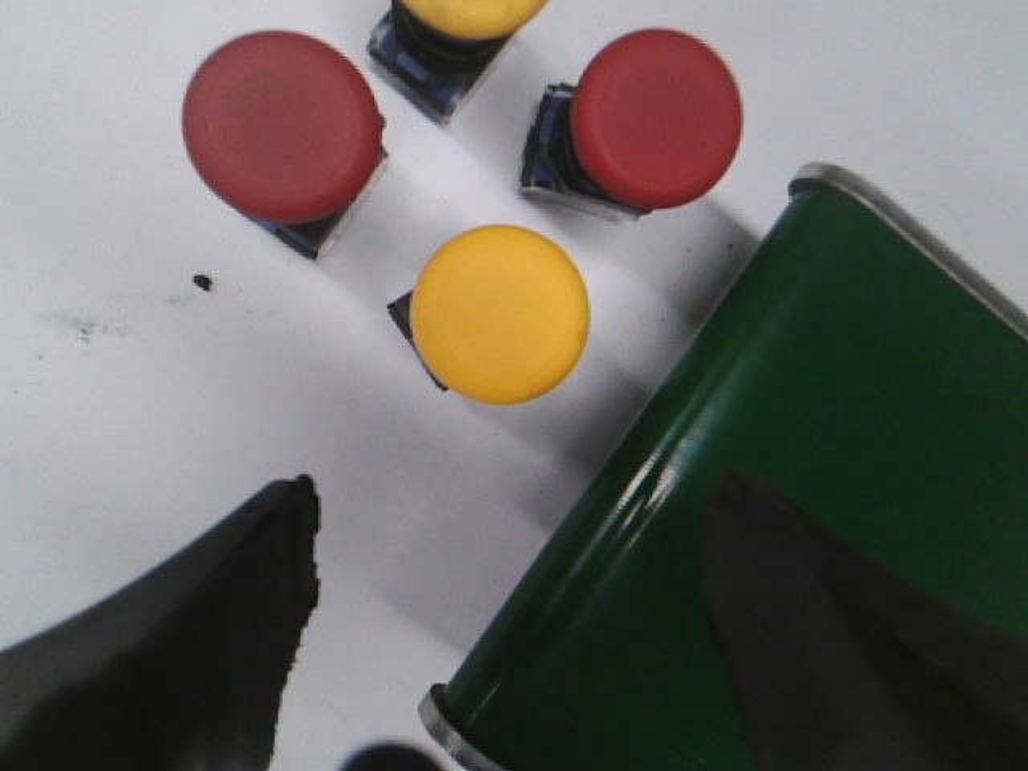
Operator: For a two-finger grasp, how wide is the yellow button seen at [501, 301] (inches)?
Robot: 1.5 inches
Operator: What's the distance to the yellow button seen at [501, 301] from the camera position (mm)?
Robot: 165 millimetres
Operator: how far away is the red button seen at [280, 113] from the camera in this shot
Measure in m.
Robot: 0.157 metres
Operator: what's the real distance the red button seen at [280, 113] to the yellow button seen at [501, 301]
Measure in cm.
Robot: 5.8 centimetres
